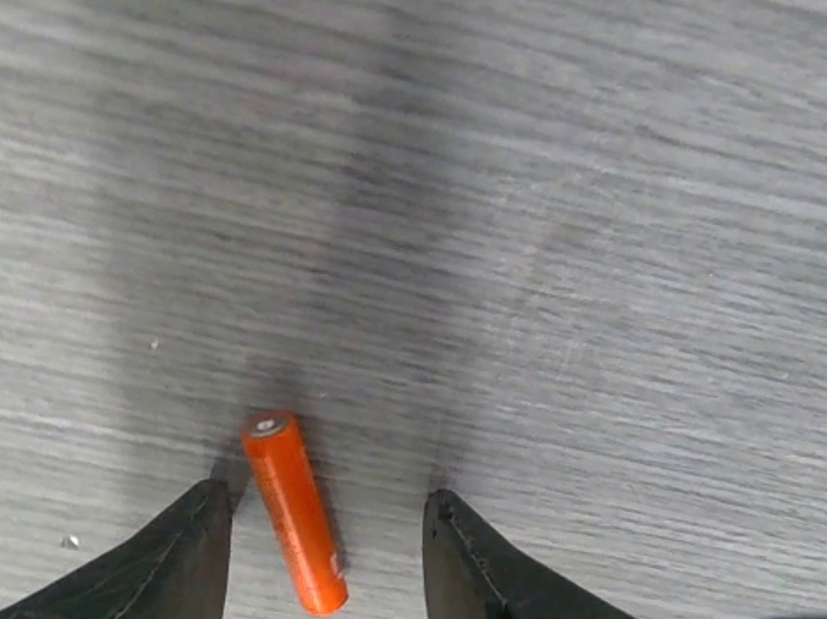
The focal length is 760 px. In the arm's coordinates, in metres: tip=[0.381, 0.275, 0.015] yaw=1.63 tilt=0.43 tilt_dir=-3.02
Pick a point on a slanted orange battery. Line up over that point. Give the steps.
Slanted orange battery: at (270, 433)
Going straight down, the gripper lands at: (323, 499)
Error right in the image: about -0.010 m
Error up in the image: about 0.017 m
Image right, in the arm's axes = (cos(yaw), sin(yaw)) = (cos(1.63), sin(1.63)) = (-0.059, 0.998)
Image up, in the arm's axes = (-sin(yaw), cos(yaw)) = (-0.998, -0.059)
Move = error right * image right + error up * image up = -0.010 * (-0.059, 0.998) + 0.017 * (-0.998, -0.059) = (-0.016, -0.011) m
New position = tip + move = (0.381, 0.275) + (-0.016, -0.011) = (0.365, 0.264) m
Length of the move = sqrt((-0.016)^2 + (-0.011)^2) = 0.019 m
Lined up before the move (within 0.02 m)? 0.019 < 0.02, so yes
